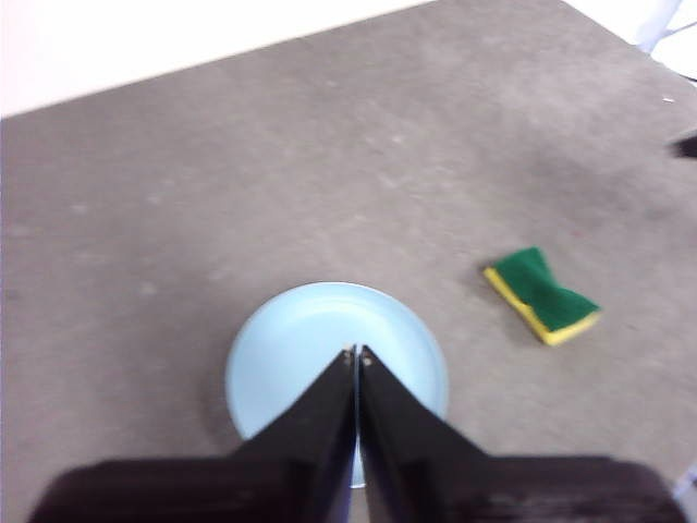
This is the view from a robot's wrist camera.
What depth does the camera see the spot at (16, 350) at? (Unit: millimeters) Format: JSON
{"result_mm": 477}

Work out how far the spot at (23, 482) is from the camera's viewpoint. (Unit: millimeters) Format: JSON
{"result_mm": 410}

distance from camera to the spot at (41, 291)? (Unit: millimeters) Format: JSON
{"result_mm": 518}

Can you tell if the spot at (33, 426) is more than 180 mm away from the camera? Format: JSON
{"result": true}

If I'm looking through this camera, how far away is the spot at (450, 341)? (Unit: millimeters) Format: JSON
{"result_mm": 527}

